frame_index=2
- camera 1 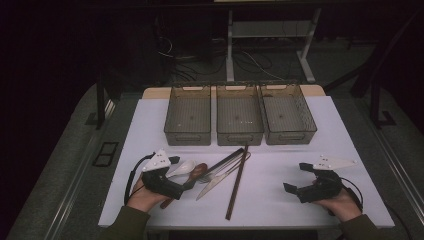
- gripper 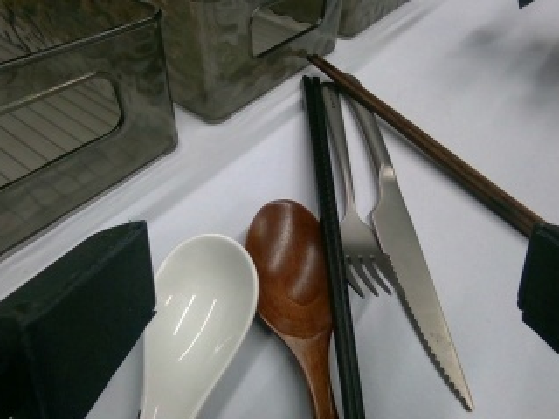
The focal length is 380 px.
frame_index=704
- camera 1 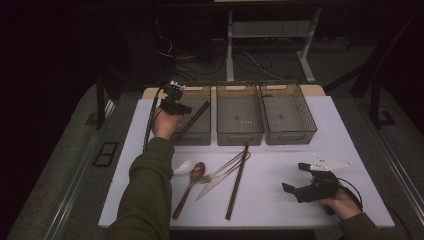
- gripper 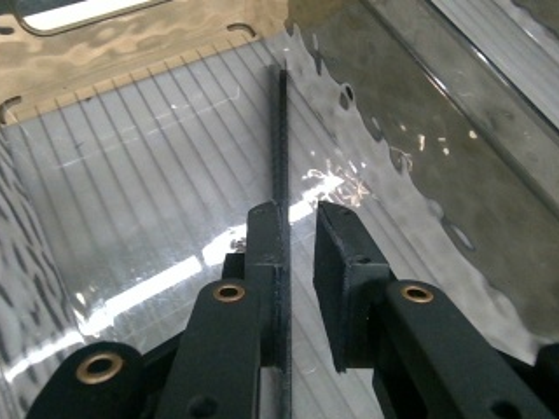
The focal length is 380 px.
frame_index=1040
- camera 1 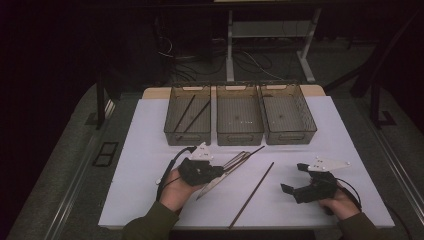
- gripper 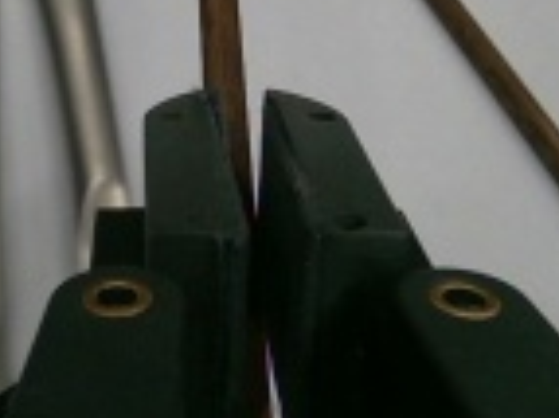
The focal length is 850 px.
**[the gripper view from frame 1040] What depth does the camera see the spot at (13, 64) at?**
I'd say 7.1 in.

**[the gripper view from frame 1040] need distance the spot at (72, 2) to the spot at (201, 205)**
I get 4.9 in.

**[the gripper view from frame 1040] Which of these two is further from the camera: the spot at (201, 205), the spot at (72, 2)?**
It's the spot at (72, 2).

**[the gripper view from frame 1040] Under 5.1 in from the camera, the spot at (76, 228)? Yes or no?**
No

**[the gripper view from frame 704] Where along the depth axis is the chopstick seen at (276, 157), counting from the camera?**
Approximately 7.8 in.

